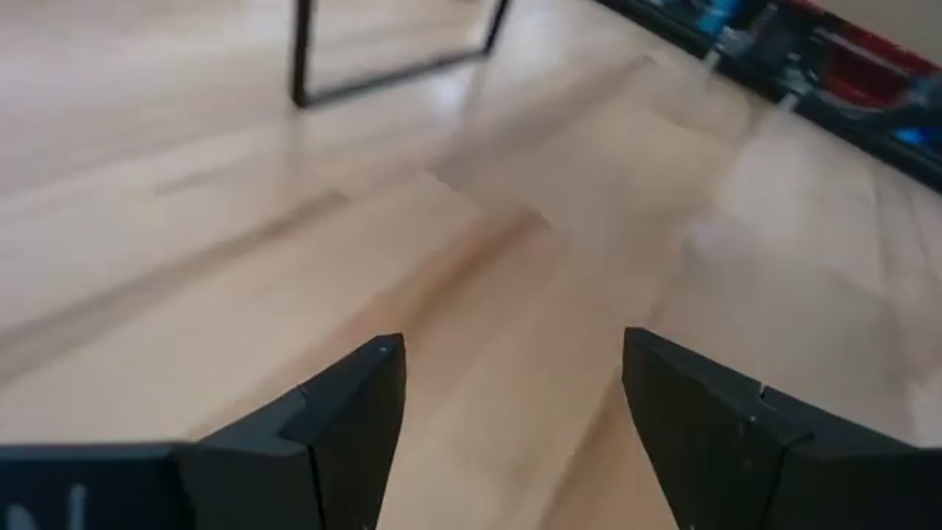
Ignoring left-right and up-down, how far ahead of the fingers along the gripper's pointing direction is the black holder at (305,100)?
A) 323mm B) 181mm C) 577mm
B
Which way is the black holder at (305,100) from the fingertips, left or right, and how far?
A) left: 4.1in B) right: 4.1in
A
